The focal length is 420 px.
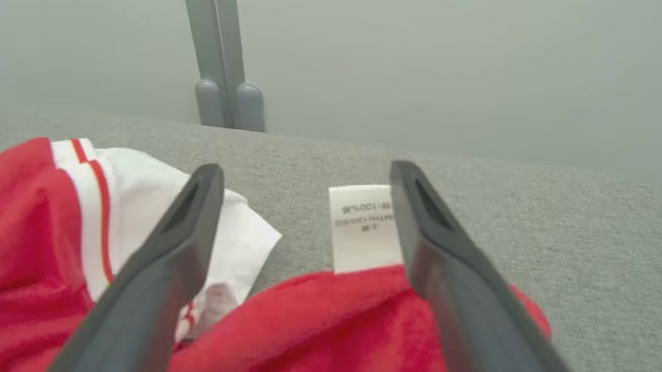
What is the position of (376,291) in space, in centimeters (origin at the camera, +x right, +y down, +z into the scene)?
(1.6, 3.8, 16.1)

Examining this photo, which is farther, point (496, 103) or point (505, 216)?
point (496, 103)

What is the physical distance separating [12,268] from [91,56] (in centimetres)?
58.5

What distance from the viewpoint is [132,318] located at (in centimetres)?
6.8

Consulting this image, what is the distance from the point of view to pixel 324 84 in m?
0.59

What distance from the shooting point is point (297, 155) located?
0.33 m

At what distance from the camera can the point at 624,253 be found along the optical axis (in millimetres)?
267

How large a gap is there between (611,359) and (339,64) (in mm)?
450

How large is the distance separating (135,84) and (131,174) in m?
0.53

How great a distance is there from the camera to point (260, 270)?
235 mm

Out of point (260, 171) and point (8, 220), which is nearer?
point (8, 220)

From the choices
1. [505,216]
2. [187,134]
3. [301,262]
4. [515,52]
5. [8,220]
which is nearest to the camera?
[8,220]

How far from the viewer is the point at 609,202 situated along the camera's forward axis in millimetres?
303

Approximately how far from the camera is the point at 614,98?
0.56 m

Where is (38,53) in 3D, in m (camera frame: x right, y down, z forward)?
(-0.472, -0.212, 0.616)

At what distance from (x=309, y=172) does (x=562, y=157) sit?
0.47 metres

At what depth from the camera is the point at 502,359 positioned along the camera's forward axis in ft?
0.22

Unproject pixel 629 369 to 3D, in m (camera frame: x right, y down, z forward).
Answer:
(0.136, 0.084, 0.212)

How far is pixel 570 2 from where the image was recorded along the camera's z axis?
483 millimetres

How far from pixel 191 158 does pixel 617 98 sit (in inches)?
21.11

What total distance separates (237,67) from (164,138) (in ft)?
0.96

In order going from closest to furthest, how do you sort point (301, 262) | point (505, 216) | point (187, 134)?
point (301, 262) < point (505, 216) < point (187, 134)
